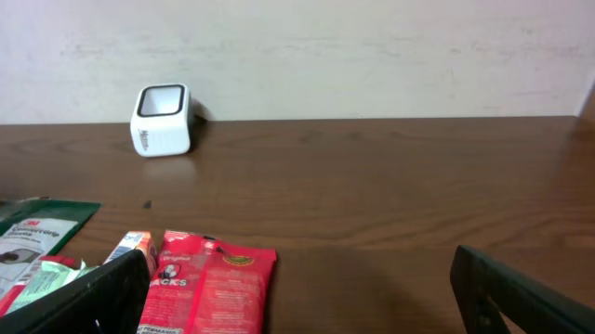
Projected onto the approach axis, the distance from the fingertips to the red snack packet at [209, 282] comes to 10.8 cm.
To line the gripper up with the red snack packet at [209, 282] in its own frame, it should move 6.9 cm to the left and 11.5 cm down.
